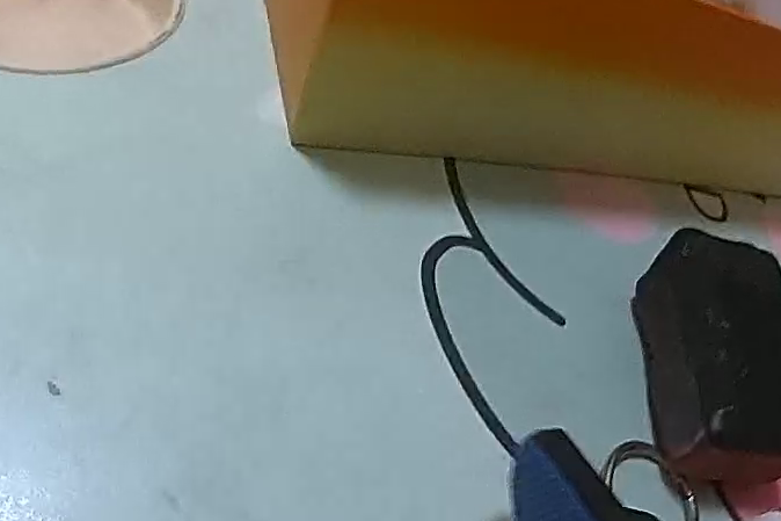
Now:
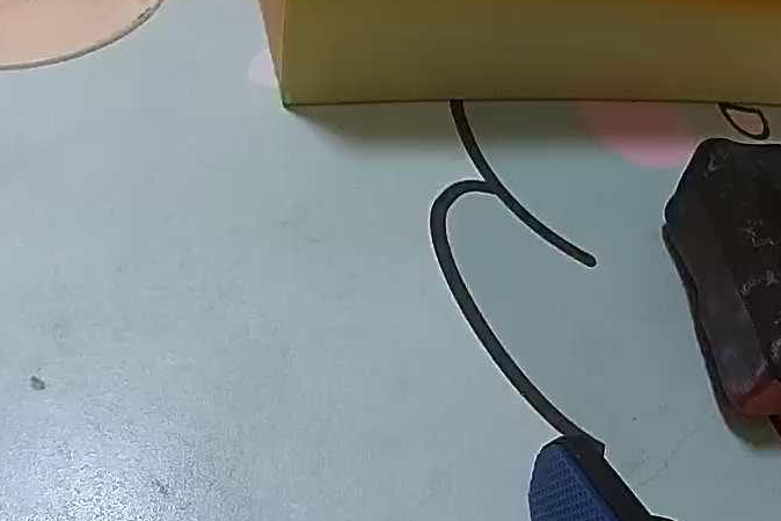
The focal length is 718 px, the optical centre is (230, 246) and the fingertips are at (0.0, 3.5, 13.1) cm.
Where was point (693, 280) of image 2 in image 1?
[651, 350]
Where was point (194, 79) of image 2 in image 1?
[206, 108]
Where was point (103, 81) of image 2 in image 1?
[119, 98]
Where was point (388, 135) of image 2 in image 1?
[387, 184]
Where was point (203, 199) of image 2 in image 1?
[212, 227]
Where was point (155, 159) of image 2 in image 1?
[168, 183]
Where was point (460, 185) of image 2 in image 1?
[450, 238]
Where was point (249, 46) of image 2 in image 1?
[259, 82]
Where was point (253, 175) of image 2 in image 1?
[258, 210]
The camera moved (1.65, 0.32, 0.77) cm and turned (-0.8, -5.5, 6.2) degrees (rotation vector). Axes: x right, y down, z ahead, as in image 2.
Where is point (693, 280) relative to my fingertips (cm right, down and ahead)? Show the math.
Match in image 1: (651, 350)
Lens distortion: large, but it mostly cancels out here
With the camera's turn undone = (651, 350) rotated by (0.8, 5.5, -6.2) degrees = (758, 293)
Shift in x = 758 - 693 = 65 px
Pixels from centre = 758 - 230 = 528 px
Depth = (focal length · move right - pixels from centre · move ahead) / shift = (718 · 1.65 - 528 · 0.77) / 65 = (1184.7 - 406.56) / 65 = 778.14 / 65 = 12.0 cm
Right of the camera ≈ 9.1 cm
Down from the camera ≈ 0.7 cm
From the fingertips = (right, down, depth) - fingertips = (9.1, 0.7, 12.0) - (0.0, 3.5, 13.1) = (9.1, -2.8, -1.1) cm
Between the fingers? no
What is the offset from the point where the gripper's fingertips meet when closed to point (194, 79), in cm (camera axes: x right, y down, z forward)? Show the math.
Match in image 1: (206, 108)
Lens distortion: small
With the camera's turn undone = (206, 108) rotated by (0.8, 5.5, -6.2) degrees = (260, 97)
Shift in x = 260 - 194 = 66 px
Pixels from centre = 260 - 230 = 30 px
Depth = (focal length · move right - pixels from centre · move ahead) / shift = (718 · 1.65 - 30 · 0.77) / 66 = (1184.7 - 23.1) / 66 = 1161.6 / 66 = 17.6 cm
Right of the camera = (x - centre x) · depth / focal length = (194 - 230) · 17.6 / 718 = -0.9 cm
Down from the camera = (y - centre y) · depth / focal length = (79 - 246) · 17.6 / 718 = -4.1 cm
From the fingertips = (right, down, depth) - fingertips = (-0.9, -4.1, 17.6) - (0.0, 3.5, 13.1) = (-0.9, -7.6, 4.5) cm
Between the fingers? no
